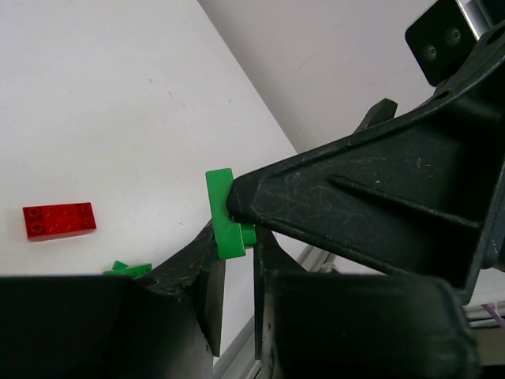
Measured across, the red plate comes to 1.4 inches.
